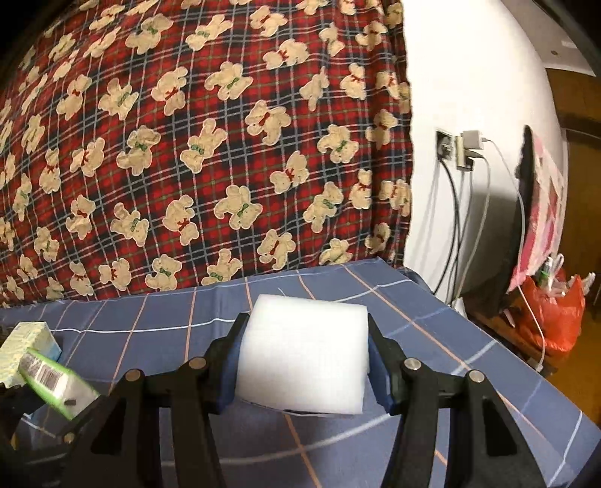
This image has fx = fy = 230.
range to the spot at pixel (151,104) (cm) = 22.8
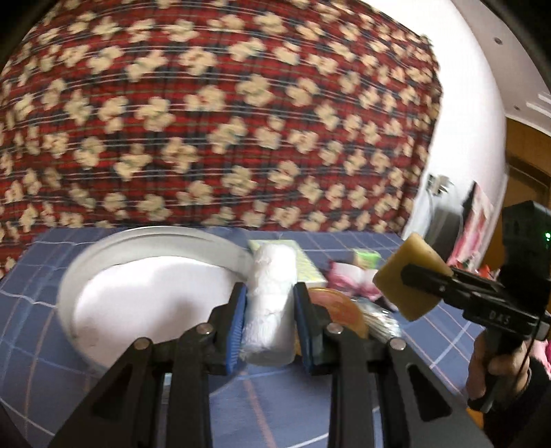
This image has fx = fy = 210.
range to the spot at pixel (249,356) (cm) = 9.6
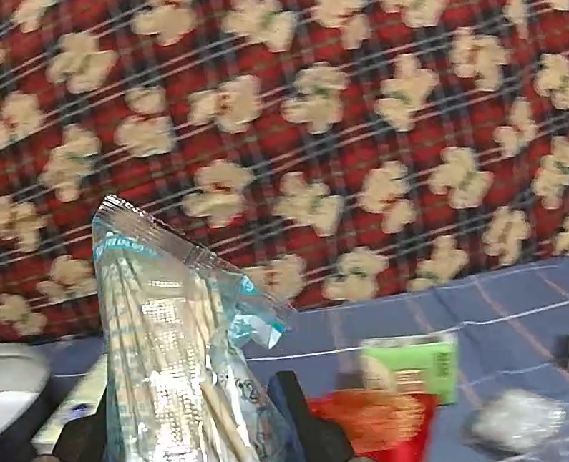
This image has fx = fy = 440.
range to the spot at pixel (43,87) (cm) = 41.8
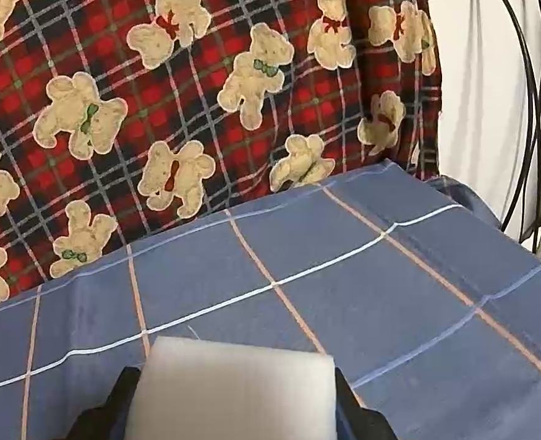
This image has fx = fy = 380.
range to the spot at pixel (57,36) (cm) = 22.4
